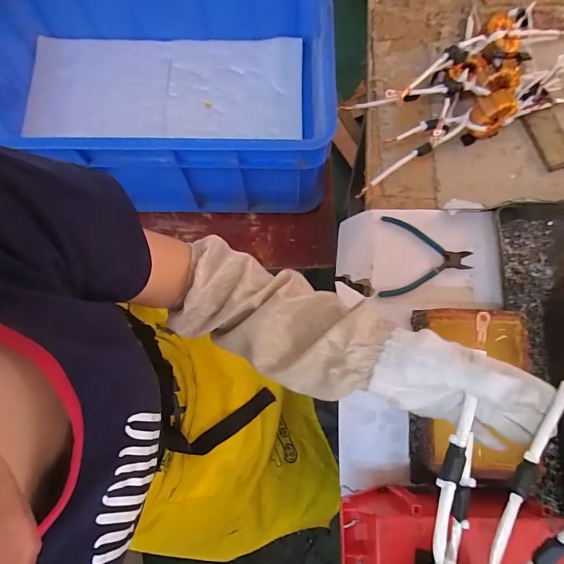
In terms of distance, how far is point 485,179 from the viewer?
2.132 ft

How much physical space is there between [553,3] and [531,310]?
0.621m

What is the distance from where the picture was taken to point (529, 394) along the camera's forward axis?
0.248m

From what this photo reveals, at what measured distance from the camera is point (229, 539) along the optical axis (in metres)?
0.497

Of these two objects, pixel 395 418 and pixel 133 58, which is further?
pixel 133 58

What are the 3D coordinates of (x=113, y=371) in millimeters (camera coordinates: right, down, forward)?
(-116, 63, 266)

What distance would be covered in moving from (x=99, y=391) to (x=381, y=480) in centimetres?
38.7

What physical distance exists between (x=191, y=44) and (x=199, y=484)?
0.859 m

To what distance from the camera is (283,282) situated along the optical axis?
14.18 inches

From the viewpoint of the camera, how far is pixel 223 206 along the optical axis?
2.426ft

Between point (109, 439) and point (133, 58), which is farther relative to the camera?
point (133, 58)

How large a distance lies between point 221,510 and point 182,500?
0.063 metres

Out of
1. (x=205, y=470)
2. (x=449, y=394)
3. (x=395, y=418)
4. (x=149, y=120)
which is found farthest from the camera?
(x=149, y=120)

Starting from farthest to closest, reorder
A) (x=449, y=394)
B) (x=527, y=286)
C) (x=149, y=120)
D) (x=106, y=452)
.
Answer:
1. (x=149, y=120)
2. (x=527, y=286)
3. (x=449, y=394)
4. (x=106, y=452)

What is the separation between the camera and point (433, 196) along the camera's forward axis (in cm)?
63.9

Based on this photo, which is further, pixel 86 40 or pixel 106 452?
pixel 86 40

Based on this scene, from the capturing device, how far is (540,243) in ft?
1.898

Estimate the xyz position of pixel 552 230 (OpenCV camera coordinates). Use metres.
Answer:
(0.419, -0.077, 0.584)

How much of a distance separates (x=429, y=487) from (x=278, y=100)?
2.477 feet

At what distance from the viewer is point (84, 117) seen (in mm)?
849

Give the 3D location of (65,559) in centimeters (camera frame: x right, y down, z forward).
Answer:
(-13.5, 17.4, 23.3)

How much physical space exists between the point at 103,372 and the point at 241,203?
0.511 metres

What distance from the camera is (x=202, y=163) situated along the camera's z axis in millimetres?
610
